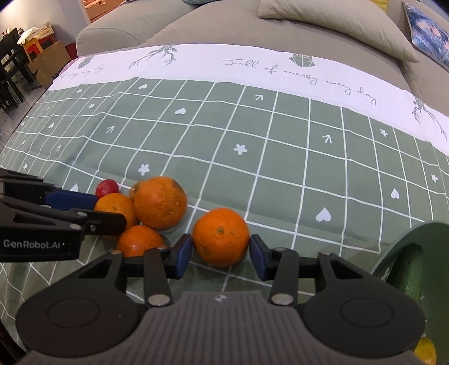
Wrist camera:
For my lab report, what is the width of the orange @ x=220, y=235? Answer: Looks like 4.2 centimetres.
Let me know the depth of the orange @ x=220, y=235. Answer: Close to 14.7 centimetres.
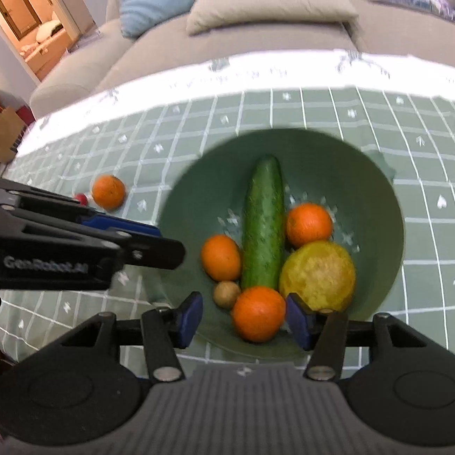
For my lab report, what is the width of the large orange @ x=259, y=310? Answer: Looks like 3.7 centimetres.
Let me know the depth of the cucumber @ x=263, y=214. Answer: Close to 22.2 centimetres.
